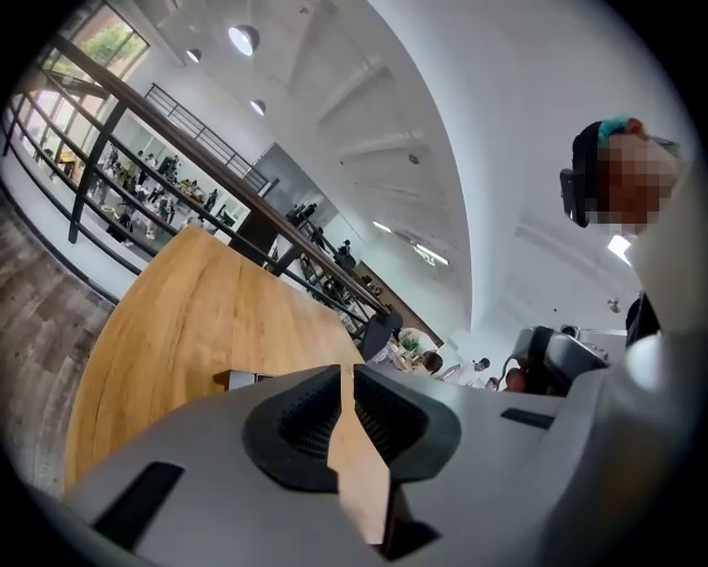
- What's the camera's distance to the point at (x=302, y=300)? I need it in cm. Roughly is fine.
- approx. 84 centimeters
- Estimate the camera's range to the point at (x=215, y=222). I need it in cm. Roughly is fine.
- approx. 62 centimeters
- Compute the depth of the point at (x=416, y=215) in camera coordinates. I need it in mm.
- approx. 3844 millimeters
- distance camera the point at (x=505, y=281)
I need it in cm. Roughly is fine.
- approx. 282 centimeters
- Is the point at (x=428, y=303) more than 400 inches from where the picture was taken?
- no
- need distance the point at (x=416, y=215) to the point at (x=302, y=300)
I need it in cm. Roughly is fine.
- approx. 396 centimeters
